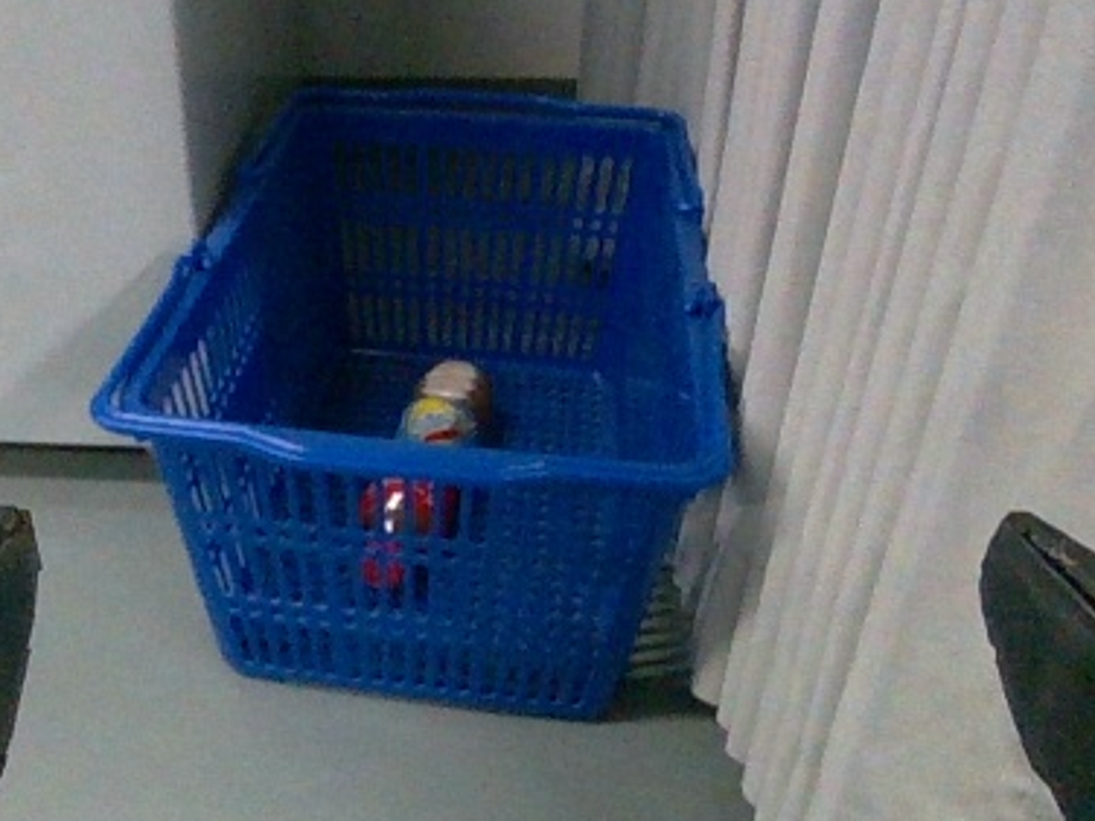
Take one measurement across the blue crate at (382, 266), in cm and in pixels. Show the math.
Real span ≈ 33.7 cm
Edge pixels: (122, 358), (730, 428)
Span in the image = √((730 - 122)² + (428 - 358)²) = 612 px
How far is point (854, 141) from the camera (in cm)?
48.5
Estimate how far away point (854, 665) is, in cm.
48.5
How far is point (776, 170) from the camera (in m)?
0.60
